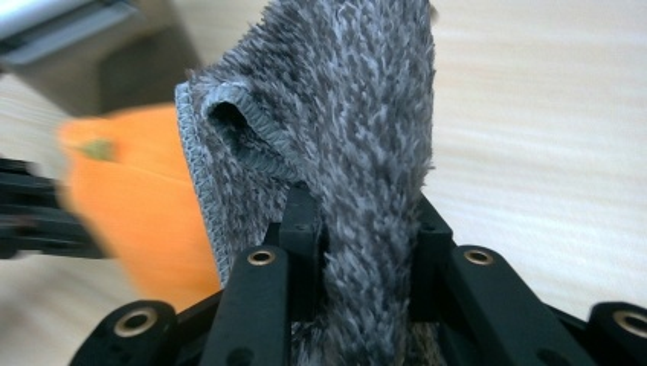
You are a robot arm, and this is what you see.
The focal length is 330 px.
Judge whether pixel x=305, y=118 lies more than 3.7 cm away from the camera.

yes

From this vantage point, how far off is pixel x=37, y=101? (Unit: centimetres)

It's 40.9 cm away.

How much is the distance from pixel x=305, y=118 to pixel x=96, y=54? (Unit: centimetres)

Approximately 26.0 cm.

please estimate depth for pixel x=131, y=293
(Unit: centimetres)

Maybe 22.7 cm.

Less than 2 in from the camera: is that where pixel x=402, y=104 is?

no

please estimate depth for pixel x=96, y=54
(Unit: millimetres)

Close to 259 mm.

